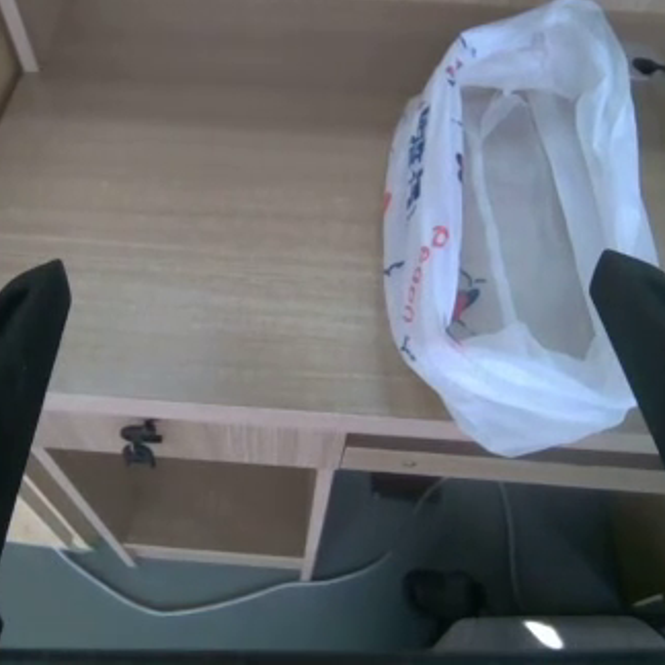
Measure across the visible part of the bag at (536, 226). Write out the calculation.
Actual size ≈ 16.7 cm
Endpoints: (384, 249), (642, 211)
Apparent size = √((642 - 384)² + (249 - 211)²) = 261 px
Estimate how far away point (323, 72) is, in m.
0.645
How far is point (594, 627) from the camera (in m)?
1.019
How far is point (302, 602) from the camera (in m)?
1.045
